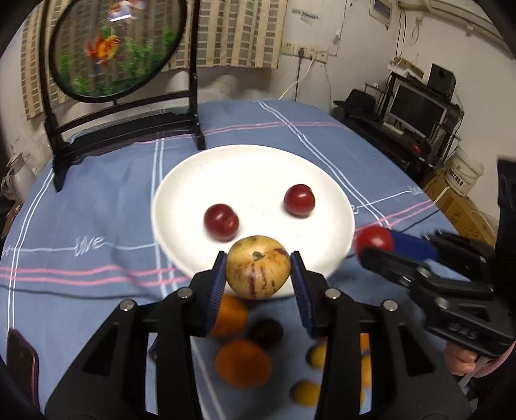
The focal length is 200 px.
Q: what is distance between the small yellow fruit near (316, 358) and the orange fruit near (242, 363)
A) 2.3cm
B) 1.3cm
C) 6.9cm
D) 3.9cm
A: C
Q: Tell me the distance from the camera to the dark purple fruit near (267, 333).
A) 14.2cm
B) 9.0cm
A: A
